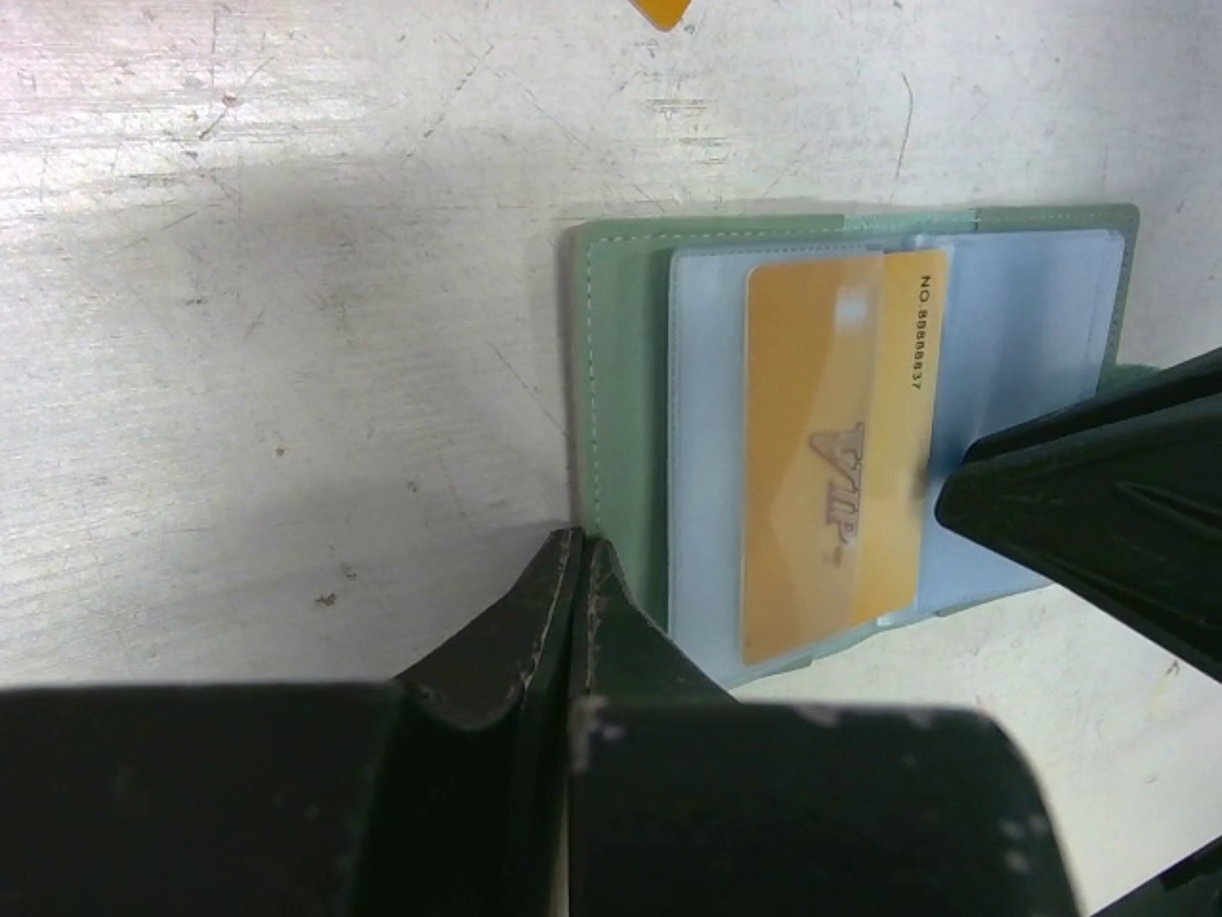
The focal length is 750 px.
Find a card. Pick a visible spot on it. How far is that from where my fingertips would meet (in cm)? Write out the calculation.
Where the fingertips would meet: pixel (581, 553), depth ≈ 14.9 cm
Card: pixel (842, 333), depth ≈ 15.8 cm
Ahead = object depth - fingertip depth = 15.8 - 14.9 = 0.9 cm
Right of the fingertips ≈ 5.5 cm
Down from the fingertips ≈ -4.5 cm
Straight-line distance = √(ahead² + right² + down²) = √(0.9² + 5.5² + (-4.5)²) = 7.2 cm
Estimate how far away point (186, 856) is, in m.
0.03
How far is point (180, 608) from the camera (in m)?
0.12
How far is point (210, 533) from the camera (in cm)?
12.4
